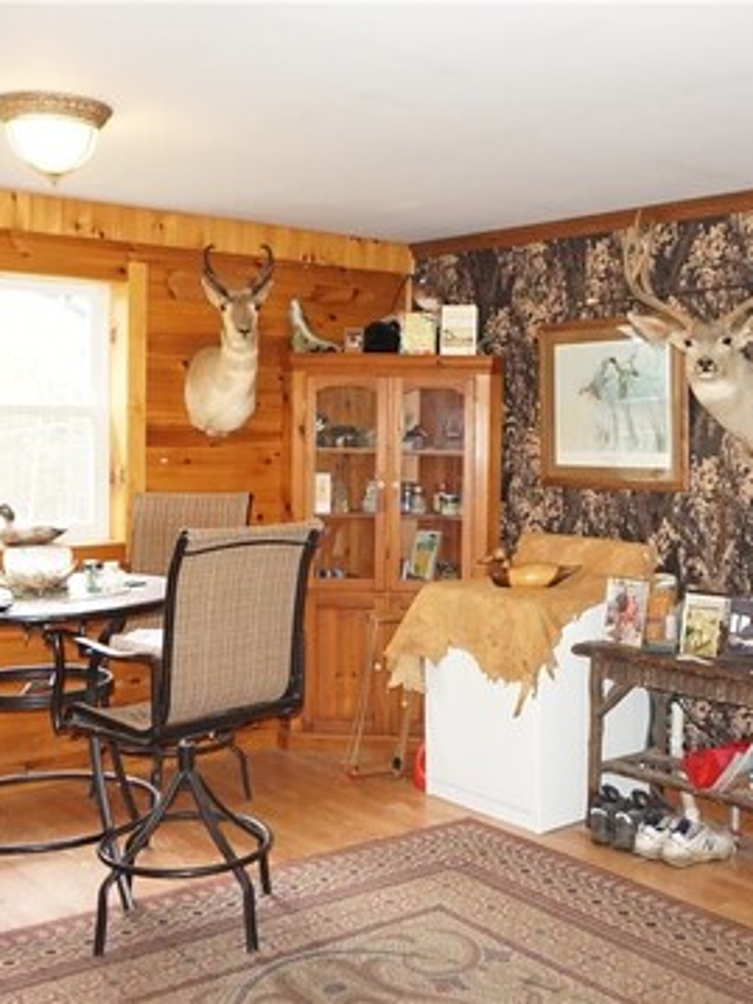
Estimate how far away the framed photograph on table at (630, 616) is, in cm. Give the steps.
Edge pixels: (630, 578), (622, 645)
Actual span ≈ 24.8 cm
Span in the image = sqrt((630 - 622)^2 + (645 - 578)^2) = 67 px
Focal length ≈ 1230 px
Distance = focal length * actual span / span in the image = 1230 * 24.8 / 67 = 455.3 cm
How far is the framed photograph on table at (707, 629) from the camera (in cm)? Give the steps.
Edge pixels: (704, 593), (704, 658)
Actual span ≈ 23.0 cm
Span in the image = 658 - 593 = 65 px
Distance = focal length * actual span / span in the image = 1230 * 23.0 / 65 = 435.2 cm
